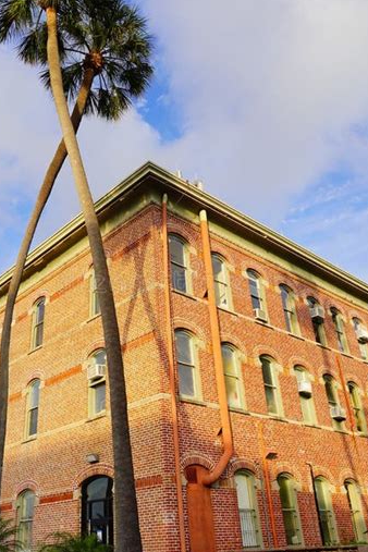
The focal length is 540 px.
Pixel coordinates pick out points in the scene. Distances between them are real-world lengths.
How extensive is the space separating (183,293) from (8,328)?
606 cm

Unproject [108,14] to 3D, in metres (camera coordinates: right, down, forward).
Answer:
(-1.87, -6.45, 13.18)

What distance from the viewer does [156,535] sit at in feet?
41.7

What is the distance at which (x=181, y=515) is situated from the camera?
505 inches

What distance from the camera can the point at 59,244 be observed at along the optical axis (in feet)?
64.9

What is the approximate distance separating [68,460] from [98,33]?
12.1 metres

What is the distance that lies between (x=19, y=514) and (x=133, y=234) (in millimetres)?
10060

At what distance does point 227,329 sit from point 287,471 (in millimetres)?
4723

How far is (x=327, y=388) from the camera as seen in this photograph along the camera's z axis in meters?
21.1

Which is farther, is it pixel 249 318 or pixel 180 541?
pixel 249 318

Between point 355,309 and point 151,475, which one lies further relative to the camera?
point 355,309

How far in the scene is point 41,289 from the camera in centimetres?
2103

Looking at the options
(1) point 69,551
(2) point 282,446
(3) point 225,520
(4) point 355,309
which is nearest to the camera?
(1) point 69,551

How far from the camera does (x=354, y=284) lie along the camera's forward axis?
24.9 m

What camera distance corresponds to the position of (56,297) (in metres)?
20.0

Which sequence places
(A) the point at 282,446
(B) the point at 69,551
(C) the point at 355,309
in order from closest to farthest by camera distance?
(B) the point at 69,551 < (A) the point at 282,446 < (C) the point at 355,309

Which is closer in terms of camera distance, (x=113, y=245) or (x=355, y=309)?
(x=113, y=245)

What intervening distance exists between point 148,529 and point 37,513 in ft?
17.8

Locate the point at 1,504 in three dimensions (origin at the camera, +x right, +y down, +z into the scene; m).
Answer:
(-6.31, 7.92, 18.29)

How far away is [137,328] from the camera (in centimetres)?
1548

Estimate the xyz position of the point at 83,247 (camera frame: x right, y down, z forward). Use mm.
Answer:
(-3645, -1020, 19248)

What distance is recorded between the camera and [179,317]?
15.6 metres

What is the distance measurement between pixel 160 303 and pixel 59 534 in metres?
6.40
